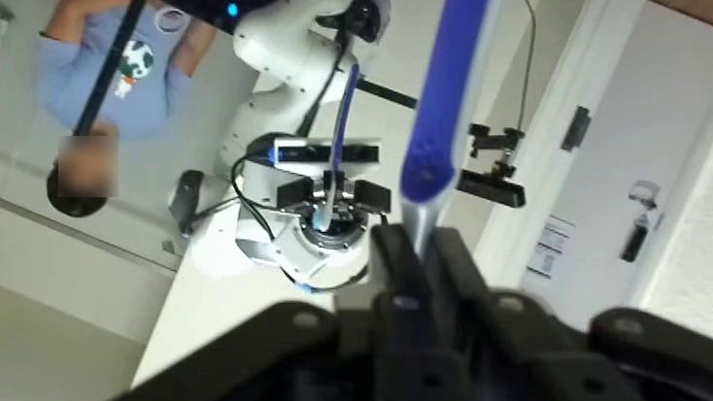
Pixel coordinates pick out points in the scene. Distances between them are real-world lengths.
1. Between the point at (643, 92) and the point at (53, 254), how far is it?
That's roughly 2.99 m.
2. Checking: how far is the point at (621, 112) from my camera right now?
About 2.48 m from the camera.
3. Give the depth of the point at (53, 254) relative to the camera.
It's roughly 3.78 m from the lens.
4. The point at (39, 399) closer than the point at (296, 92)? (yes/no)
No
